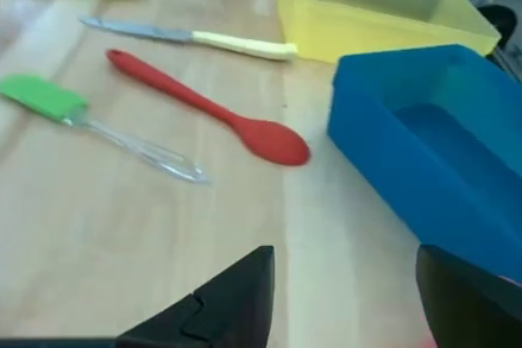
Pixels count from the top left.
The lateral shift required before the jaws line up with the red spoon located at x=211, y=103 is 9.4 centimetres left.
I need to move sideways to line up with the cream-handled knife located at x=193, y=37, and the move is 12.9 centimetres left.
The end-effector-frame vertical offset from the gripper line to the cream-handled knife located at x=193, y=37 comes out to 6.8 centimetres up.
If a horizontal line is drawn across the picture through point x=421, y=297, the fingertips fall above it.
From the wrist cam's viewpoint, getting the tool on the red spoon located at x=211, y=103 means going up.
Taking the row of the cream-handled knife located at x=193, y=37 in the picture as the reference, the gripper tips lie below it.
